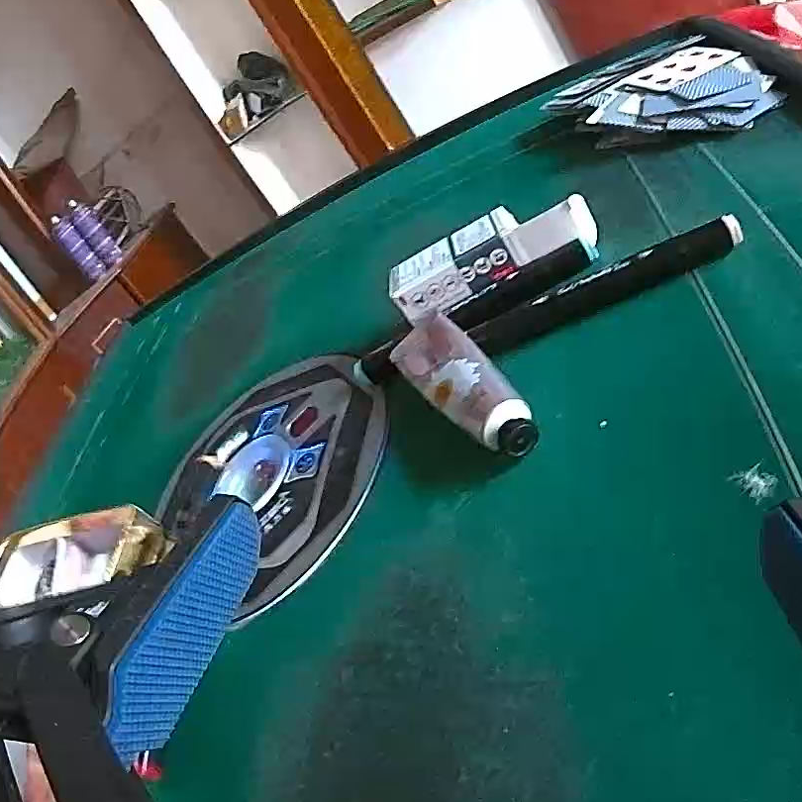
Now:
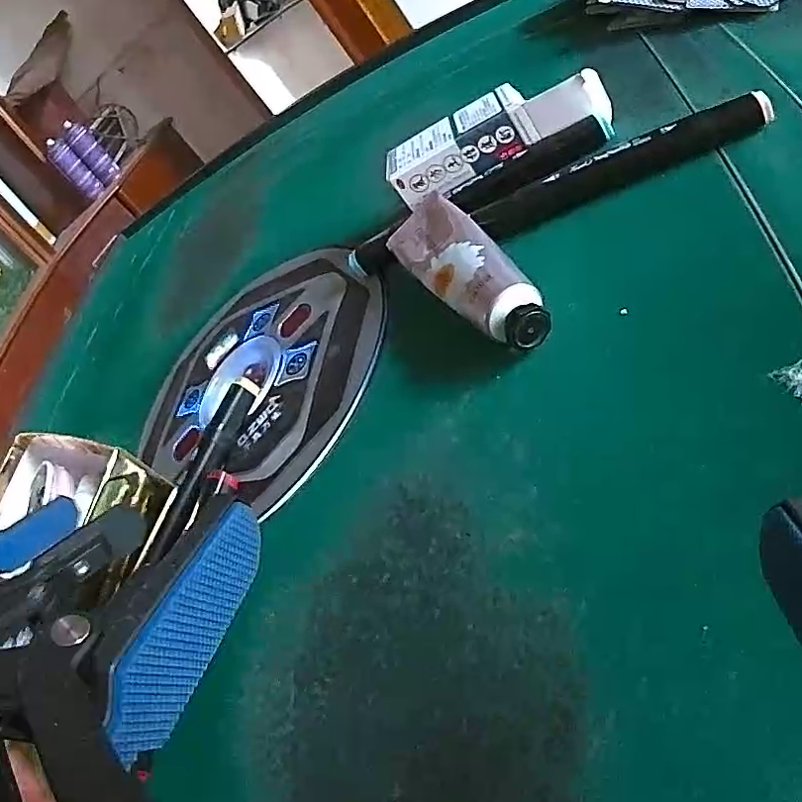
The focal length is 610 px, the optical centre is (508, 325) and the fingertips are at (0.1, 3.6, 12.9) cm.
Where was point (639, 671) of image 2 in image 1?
[616, 732]
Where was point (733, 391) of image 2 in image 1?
[697, 494]
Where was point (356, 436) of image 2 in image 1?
[362, 530]
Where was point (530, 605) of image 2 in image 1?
[519, 678]
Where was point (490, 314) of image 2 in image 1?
[484, 426]
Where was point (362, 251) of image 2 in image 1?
[367, 362]
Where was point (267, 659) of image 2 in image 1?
[282, 723]
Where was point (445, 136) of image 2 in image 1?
[444, 256]
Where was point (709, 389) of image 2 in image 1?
[676, 492]
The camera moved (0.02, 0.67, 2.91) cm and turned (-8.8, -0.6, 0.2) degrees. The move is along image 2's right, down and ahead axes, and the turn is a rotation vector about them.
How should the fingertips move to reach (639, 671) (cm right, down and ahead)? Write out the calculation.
Same point in image 1: (616, 732)
Lens distortion: too large to triangulate
Depth by eye ≈ 13.3 cm
Right of the camera ≈ 3.3 cm
Down from the camera ≈ 8.7 cm
Offset = (right, down, depth) − fingertips = (3.3, 8.7, 13.3) − (0.1, 3.6, 12.9) = (3.2, 5.1, 0.4) cm
If I closed now, would that point be between the fingertips? no
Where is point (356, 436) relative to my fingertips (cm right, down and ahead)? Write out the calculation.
Same point in image 1: (362, 530)
Lens distortion: too large to triangulate
Depth by eye ≈ 23.9 cm
Right of the camera ≈ -6.1 cm
Down from the camera ≈ 4.5 cm
Offset = (right, down, depth) − fingertips = (-6.1, 4.5, 23.9) − (0.1, 3.6, 12.9) = (-6.2, 0.9, 11.0) cm
If I closed now, would that point be between the fingertips? no
